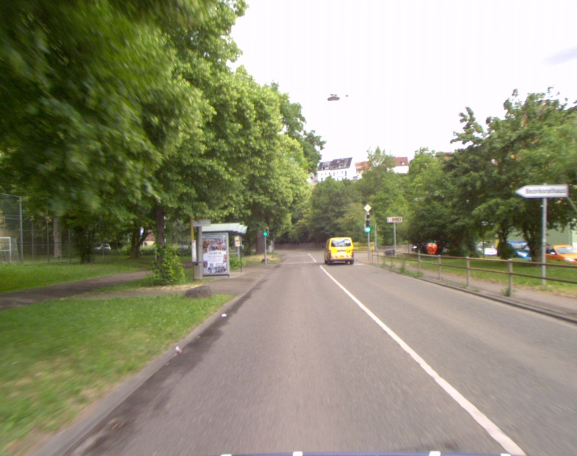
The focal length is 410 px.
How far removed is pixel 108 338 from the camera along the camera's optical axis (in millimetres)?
6965

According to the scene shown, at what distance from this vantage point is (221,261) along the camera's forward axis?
19.8 metres

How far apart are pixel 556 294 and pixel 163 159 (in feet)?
31.7

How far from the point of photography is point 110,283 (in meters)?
18.4

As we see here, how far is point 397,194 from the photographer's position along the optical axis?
62964 mm

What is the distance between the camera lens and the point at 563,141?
12.0 meters

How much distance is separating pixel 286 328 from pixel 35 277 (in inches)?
600

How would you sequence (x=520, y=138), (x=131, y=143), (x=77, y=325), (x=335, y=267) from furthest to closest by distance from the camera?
1. (x=335, y=267)
2. (x=520, y=138)
3. (x=77, y=325)
4. (x=131, y=143)

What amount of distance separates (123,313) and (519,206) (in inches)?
560

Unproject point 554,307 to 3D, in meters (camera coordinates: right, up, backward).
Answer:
(5.74, -1.71, -8.52)

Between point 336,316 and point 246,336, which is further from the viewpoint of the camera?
point 336,316

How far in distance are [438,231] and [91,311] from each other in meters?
27.7

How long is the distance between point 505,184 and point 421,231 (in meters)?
11.0

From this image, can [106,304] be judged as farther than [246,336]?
Yes

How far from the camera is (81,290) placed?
50.7 ft

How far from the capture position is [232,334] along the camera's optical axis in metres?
7.72

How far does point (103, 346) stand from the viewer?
6532 millimetres

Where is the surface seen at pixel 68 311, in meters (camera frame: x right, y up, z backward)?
(-5.56, -2.14, -10.37)

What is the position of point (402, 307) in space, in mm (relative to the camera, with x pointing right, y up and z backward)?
(2753, -1911, -9620)

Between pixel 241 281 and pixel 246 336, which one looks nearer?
pixel 246 336

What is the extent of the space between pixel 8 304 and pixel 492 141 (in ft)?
58.7

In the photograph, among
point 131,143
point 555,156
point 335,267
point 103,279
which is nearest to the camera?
point 131,143

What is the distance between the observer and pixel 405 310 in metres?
9.05
